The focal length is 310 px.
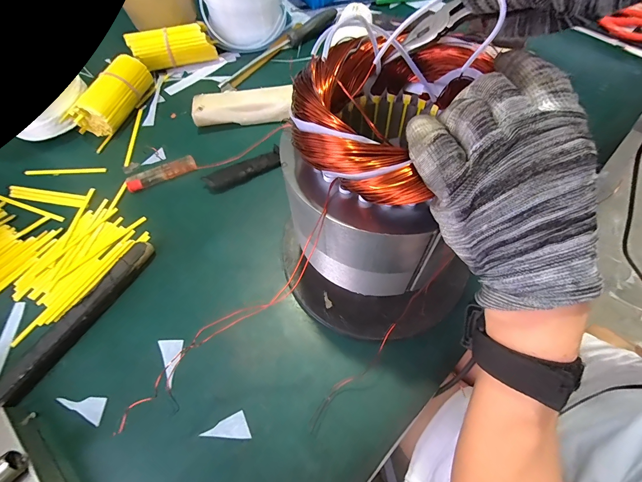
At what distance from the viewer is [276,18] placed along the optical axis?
526 millimetres

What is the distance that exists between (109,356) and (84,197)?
21.4 centimetres

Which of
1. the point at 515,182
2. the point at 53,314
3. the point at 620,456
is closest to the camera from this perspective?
the point at 515,182

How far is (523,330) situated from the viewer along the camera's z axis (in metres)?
0.182

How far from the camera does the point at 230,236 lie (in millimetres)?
366

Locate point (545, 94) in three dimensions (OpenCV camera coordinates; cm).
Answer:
(11.3, -7.4, 15.8)

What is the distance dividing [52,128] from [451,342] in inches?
22.34

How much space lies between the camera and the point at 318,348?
30.0 cm

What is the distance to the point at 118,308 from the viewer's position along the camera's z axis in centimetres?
32.8

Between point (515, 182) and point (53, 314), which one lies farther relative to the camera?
point (53, 314)

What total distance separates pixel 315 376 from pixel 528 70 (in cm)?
27.4

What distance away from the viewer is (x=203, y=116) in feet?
1.396

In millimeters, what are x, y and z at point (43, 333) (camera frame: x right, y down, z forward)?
(-276, 92, 311)

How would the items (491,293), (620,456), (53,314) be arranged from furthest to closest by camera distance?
(53,314)
(620,456)
(491,293)

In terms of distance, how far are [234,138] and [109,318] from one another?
0.265 metres

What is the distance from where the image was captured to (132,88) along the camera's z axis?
45.0cm

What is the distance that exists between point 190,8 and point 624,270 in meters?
1.424

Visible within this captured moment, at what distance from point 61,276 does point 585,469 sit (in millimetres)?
544

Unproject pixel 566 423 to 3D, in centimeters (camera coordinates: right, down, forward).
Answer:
(26.0, 19.3, 33.2)

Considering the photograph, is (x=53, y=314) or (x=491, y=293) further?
(x=53, y=314)

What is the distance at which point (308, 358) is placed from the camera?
11.69 inches

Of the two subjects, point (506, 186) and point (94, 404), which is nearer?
point (506, 186)

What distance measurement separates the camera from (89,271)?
0.349m
